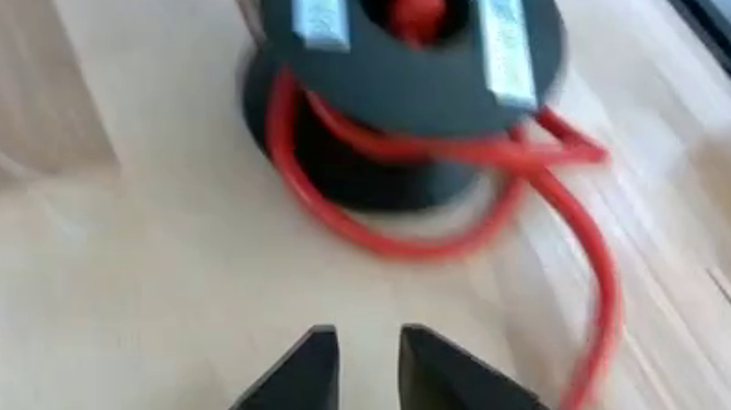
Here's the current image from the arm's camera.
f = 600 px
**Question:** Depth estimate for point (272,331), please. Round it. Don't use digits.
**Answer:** twelve centimetres

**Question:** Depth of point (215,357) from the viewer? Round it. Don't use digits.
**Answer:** twelve centimetres

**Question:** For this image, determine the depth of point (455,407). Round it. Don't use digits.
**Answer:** seven centimetres

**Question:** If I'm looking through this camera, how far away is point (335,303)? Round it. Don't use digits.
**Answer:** thirteen centimetres

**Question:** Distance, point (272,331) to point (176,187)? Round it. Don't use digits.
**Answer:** four centimetres

